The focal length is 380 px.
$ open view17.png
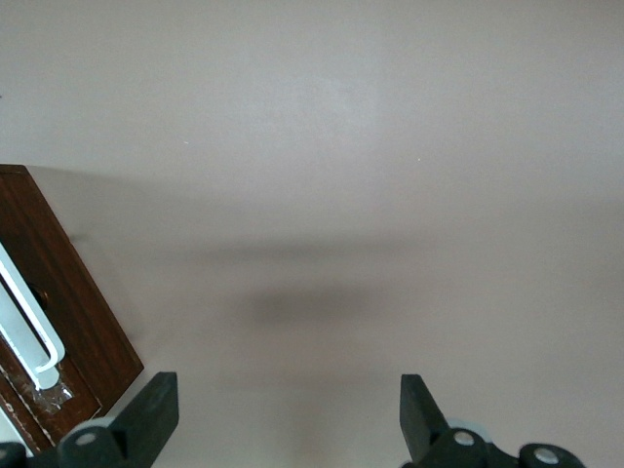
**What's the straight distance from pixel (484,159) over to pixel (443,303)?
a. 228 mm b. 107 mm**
a. 228 mm

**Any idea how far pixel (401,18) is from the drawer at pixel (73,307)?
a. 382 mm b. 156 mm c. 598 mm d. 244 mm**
c. 598 mm

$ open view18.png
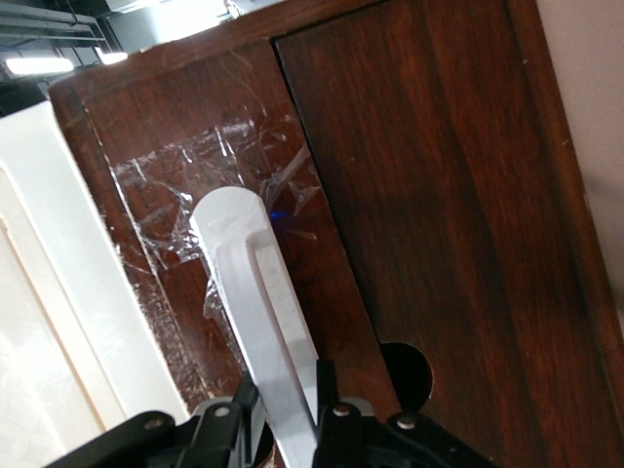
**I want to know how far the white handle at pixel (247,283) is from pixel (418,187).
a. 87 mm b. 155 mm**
a. 87 mm

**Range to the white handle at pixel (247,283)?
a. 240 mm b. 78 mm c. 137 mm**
c. 137 mm

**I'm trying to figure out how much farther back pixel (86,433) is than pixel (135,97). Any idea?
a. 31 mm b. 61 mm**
a. 31 mm

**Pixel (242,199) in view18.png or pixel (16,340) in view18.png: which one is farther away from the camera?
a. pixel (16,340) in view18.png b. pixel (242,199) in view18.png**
a. pixel (16,340) in view18.png

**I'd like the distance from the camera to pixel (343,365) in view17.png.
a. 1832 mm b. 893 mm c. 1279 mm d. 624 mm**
d. 624 mm

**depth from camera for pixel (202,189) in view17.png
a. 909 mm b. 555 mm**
b. 555 mm

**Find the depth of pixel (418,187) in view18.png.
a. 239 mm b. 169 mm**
b. 169 mm

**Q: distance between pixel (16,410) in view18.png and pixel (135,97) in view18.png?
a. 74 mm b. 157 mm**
b. 157 mm

